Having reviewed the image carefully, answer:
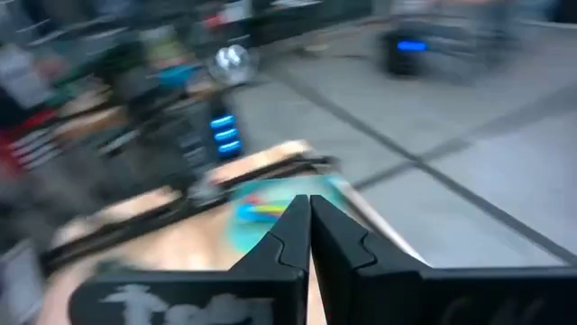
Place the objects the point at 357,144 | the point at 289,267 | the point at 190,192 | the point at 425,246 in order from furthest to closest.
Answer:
1. the point at 357,144
2. the point at 425,246
3. the point at 190,192
4. the point at 289,267

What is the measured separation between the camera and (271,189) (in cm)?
79.1

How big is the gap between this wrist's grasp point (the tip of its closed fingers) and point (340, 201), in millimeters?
642

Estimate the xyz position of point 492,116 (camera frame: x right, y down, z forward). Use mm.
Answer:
(1804, -387, 2543)

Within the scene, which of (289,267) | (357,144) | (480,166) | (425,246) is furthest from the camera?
(357,144)

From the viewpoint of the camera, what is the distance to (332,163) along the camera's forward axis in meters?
0.87

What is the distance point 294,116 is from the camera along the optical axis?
3090 millimetres

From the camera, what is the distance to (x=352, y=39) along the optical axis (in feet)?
16.79

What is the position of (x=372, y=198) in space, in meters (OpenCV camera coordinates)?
(0.573, 0.249, 1.947)

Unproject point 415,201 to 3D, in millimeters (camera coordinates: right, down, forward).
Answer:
(820, 262, 1864)

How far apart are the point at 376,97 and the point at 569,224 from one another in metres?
1.98

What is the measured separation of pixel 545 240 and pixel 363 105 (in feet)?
6.34

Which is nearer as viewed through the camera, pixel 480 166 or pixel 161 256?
pixel 161 256

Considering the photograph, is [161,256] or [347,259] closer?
[347,259]

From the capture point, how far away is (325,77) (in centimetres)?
388.7

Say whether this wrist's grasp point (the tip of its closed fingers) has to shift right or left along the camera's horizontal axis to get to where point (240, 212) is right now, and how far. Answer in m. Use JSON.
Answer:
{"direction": "left", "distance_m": 0.124}

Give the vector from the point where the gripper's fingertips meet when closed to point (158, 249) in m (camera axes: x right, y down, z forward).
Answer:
(-0.323, 0.199, 0.606)

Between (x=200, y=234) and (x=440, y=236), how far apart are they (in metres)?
1.41

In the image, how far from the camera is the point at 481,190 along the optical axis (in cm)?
185.8

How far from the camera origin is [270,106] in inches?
132.31

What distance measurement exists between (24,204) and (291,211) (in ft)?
2.64

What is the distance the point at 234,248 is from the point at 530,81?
3544mm

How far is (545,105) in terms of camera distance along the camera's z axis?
8.391ft

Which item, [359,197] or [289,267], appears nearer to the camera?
[289,267]

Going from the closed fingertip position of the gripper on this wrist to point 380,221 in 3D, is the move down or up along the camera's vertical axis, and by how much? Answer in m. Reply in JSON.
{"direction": "down", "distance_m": 0.121}

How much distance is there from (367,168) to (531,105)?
1.72 metres

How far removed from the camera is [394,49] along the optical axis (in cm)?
341.3
